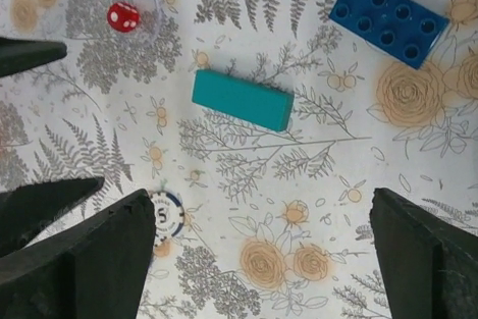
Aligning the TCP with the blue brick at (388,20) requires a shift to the right.
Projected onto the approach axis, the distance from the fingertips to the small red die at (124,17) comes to 0.205 metres.
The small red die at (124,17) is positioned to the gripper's left.
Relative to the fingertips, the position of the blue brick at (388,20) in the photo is higher.
